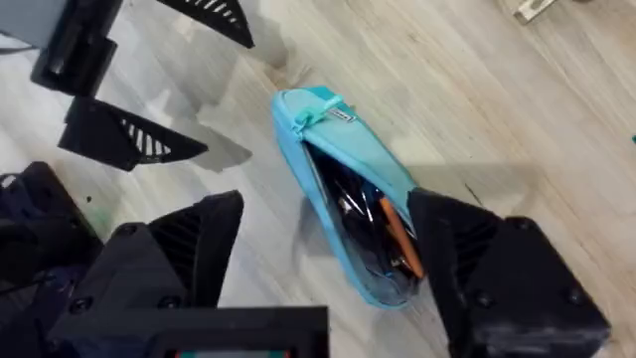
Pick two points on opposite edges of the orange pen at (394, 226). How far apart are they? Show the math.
Real span: about 8.2 cm
Opposite edges: (380, 199), (421, 277)
Apparent span = sqrt((421 - 380)^2 + (277 - 199)^2) = 88 px
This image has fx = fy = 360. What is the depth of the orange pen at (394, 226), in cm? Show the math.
Distance from the camera = focal length * real span / apparent span = 360 * 8.2 / 88 = 33.5 cm
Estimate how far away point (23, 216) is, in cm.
45.5
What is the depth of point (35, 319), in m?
0.450
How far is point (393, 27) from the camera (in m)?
0.387
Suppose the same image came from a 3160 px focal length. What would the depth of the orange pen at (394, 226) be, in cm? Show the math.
Distance from the camera = focal length * real span / apparent span = 3160 * 8.2 / 88 = 294.5 cm
